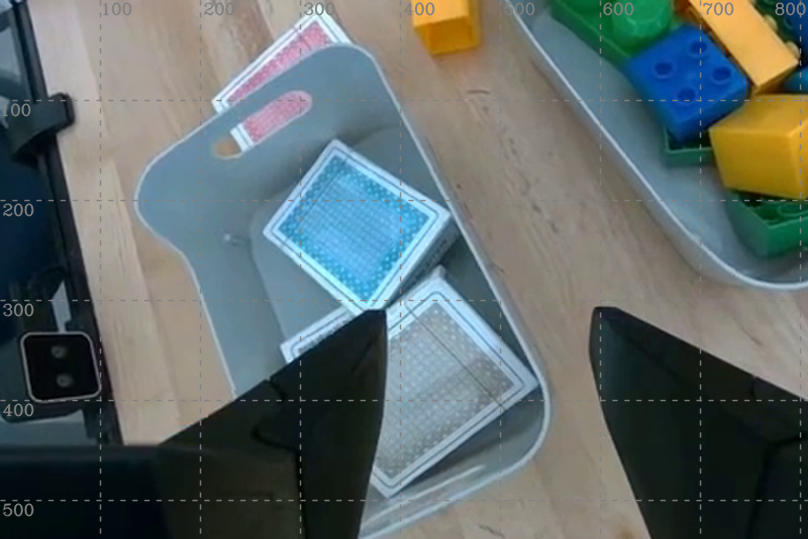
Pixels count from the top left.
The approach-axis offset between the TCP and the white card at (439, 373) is 110 mm.
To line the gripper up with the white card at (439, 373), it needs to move 8 mm left.
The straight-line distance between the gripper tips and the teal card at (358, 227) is 182 mm.
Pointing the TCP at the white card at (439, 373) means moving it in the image down.
